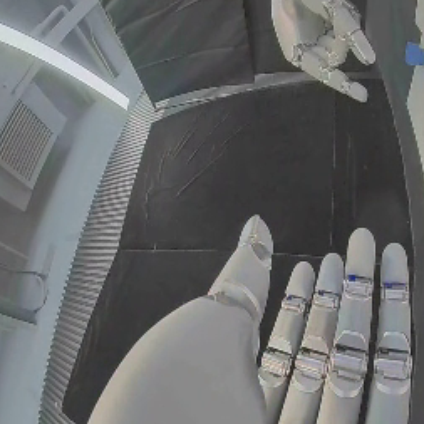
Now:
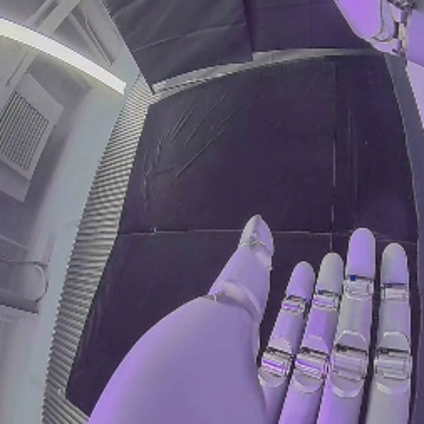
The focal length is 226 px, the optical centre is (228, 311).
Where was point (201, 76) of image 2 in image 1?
[203, 96]
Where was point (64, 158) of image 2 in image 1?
[66, 170]
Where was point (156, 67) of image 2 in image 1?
[160, 85]
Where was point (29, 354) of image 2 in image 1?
[26, 364]
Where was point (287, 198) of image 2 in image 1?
[286, 221]
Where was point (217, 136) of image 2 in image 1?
[218, 157]
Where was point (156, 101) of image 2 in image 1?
[159, 118]
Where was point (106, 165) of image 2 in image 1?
[108, 179]
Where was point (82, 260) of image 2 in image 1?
[82, 273]
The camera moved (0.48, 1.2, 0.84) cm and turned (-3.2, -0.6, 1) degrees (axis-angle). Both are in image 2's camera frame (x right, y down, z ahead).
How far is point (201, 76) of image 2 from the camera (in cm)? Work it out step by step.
In image 1: (203, 96)
Lens distortion: too large to triangulate
Depth by eye ≈ 98.5 cm
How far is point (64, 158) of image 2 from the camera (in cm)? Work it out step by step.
In image 1: (66, 170)
Lens distortion: too large to triangulate
Depth by eye ≈ 139.0 cm
